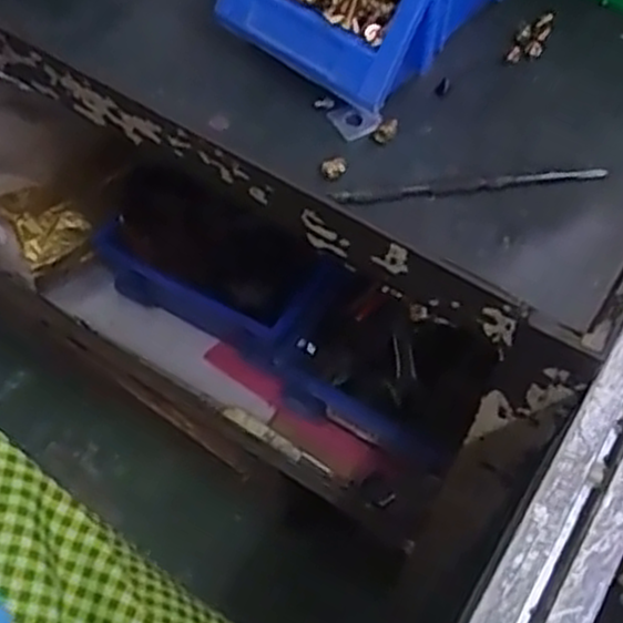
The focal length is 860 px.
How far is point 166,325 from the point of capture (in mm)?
821

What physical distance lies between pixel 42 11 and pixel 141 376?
0.42 metres

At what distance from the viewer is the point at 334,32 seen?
0.41 m

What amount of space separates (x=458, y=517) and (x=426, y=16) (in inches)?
13.24

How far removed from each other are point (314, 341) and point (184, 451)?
13.79 inches

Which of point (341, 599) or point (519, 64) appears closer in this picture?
point (519, 64)

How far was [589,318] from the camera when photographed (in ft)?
1.22

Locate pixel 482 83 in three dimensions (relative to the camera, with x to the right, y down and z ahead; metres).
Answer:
(0.092, -0.122, 0.452)

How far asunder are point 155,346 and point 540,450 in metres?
0.45

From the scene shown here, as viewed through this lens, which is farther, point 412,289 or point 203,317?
point 203,317

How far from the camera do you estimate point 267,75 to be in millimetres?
444

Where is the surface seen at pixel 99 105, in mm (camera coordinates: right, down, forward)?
(-110, -107, 446)

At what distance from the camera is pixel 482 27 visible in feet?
1.53

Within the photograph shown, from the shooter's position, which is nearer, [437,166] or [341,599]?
[437,166]

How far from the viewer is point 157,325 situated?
82.0 centimetres

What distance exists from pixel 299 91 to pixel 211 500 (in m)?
0.72

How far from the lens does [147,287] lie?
0.78 metres

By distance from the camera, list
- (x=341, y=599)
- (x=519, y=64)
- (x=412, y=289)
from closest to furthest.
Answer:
(x=412, y=289) → (x=519, y=64) → (x=341, y=599)

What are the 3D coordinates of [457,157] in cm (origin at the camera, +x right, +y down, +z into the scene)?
(7.3, -7.7, 42.5)

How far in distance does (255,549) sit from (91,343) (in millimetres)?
364

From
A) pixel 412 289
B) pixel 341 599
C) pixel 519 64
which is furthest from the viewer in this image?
pixel 341 599

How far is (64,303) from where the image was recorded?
0.82 metres

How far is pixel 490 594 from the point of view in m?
0.33
